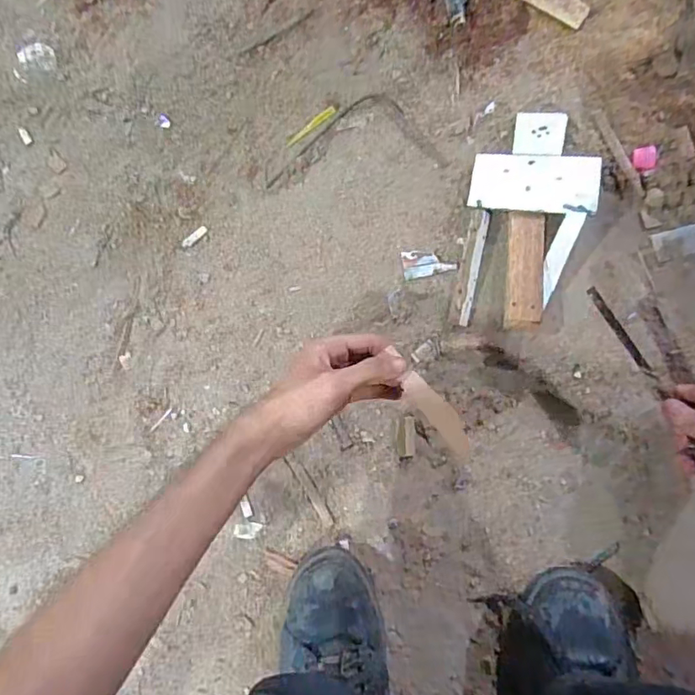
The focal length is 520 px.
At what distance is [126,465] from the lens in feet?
1.816

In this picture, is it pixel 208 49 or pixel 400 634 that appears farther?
pixel 208 49

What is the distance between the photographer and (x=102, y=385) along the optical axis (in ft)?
1.862

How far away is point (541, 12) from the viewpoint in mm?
588

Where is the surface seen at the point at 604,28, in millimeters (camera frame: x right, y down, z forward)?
(276, -343, 574)

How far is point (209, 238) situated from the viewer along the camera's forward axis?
59.0cm

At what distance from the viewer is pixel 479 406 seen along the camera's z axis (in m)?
0.542

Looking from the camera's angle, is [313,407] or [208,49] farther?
[208,49]

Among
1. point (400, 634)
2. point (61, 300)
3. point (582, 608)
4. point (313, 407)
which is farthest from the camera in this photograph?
point (61, 300)

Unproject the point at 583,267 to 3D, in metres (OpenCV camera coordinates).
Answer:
(0.244, -0.082, 0.547)

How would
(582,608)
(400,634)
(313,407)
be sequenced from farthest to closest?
(400,634) > (582,608) > (313,407)

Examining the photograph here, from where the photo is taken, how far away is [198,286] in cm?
58.3

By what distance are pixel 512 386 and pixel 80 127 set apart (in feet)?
1.866

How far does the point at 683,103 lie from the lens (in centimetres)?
54.6

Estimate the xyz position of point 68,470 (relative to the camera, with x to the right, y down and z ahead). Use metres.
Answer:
(-0.303, 0.133, 0.557)

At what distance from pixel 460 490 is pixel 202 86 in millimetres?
538

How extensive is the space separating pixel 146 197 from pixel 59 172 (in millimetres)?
106

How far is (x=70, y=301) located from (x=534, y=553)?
0.562 meters

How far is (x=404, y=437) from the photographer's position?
0.547m

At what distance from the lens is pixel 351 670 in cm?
45.2

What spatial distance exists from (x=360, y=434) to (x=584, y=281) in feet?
0.915

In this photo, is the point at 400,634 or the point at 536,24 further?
the point at 536,24
